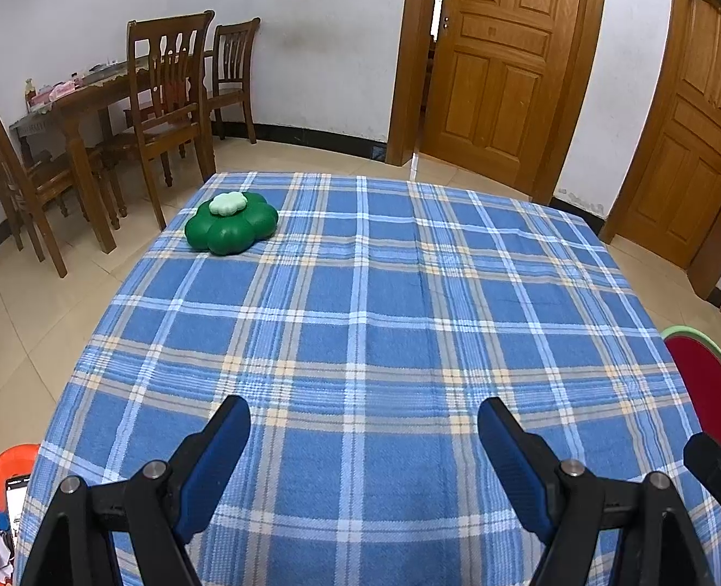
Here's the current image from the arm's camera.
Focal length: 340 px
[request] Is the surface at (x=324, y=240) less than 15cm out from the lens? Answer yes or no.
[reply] No.
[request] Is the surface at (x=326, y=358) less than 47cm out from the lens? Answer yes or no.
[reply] Yes.
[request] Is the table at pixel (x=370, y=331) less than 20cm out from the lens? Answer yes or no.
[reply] No.
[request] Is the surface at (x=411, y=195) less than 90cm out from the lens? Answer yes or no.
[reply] Yes.
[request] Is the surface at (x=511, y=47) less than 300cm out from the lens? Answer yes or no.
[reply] Yes.
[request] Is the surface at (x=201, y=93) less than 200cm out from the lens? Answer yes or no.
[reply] Yes.
